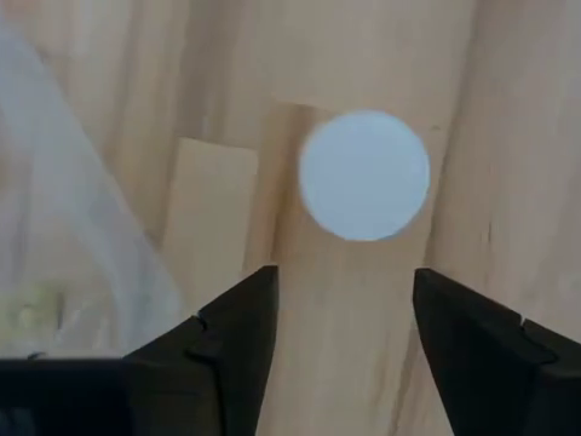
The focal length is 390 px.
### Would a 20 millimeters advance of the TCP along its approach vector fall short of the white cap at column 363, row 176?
yes

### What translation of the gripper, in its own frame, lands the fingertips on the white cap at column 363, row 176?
right: 6 millimeters, up: 24 millimeters, forward: 37 millimeters

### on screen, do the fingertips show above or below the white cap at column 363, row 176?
below

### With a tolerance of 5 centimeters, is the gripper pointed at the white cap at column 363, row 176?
yes

